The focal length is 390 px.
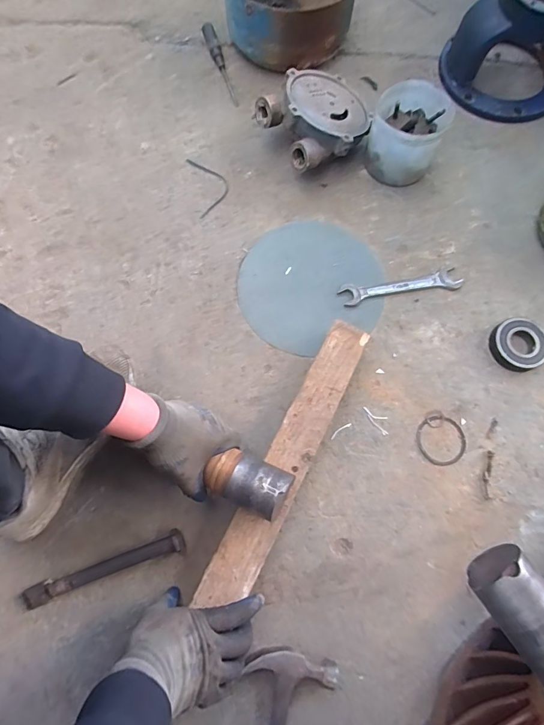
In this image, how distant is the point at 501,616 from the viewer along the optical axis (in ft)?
1.257

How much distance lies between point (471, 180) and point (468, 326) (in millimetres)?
308

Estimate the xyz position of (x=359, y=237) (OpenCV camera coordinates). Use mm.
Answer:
(159, -227, 715)

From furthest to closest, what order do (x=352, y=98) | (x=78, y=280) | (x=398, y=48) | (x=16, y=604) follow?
1. (x=398, y=48)
2. (x=352, y=98)
3. (x=78, y=280)
4. (x=16, y=604)

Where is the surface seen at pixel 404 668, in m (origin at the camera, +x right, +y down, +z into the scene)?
(0.178, 0.410, 0.528)

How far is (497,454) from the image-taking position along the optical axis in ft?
1.997

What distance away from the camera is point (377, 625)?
0.537m

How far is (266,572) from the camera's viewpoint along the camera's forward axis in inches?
21.92

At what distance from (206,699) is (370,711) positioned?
8.66 inches

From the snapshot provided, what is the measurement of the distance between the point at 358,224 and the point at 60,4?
2.754ft

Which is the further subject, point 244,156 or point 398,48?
point 398,48

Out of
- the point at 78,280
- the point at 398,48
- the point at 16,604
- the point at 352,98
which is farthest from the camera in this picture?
the point at 398,48

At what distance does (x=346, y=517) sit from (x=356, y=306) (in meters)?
0.338

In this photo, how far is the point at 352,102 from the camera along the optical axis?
744 mm

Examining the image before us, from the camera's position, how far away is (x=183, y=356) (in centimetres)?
64.3

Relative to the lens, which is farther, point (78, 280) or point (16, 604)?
point (78, 280)

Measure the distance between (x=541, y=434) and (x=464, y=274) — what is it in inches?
11.50

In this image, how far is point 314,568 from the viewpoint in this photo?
56.1cm

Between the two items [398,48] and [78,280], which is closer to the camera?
[78,280]

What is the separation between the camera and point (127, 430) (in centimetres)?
41.9

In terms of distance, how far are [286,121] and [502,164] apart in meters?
0.438

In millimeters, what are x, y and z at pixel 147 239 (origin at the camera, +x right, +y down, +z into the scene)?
(-223, -221, 706)

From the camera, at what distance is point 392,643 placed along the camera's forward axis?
0.536 meters
